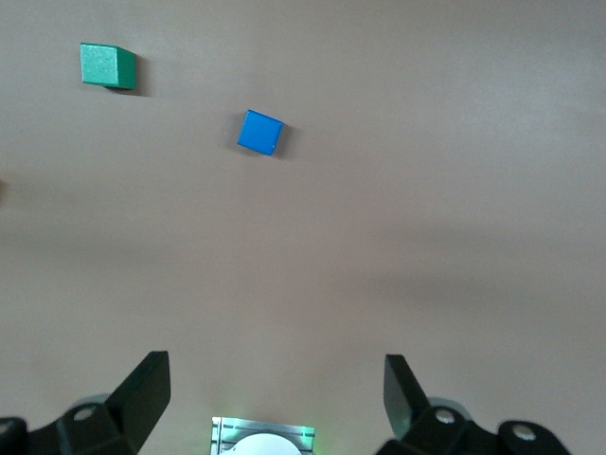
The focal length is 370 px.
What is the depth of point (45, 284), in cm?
61.8
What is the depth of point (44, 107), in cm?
54.0
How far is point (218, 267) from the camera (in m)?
0.609
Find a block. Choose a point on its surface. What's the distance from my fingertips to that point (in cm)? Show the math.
Where the fingertips would meet: pixel (281, 362), depth ≈ 16.4 cm
Block: pixel (108, 65), depth ≈ 47.9 cm
Ahead = object depth - fingertip depth = 47.9 - 16.4 = 31.5 cm
Right of the fingertips ≈ -24.9 cm
Down from the fingertips ≈ -27.5 cm
Distance = √(ahead² + right² + down²) = √(31.5² + (-24.9)² + (-27.5)²) = 48.7 cm
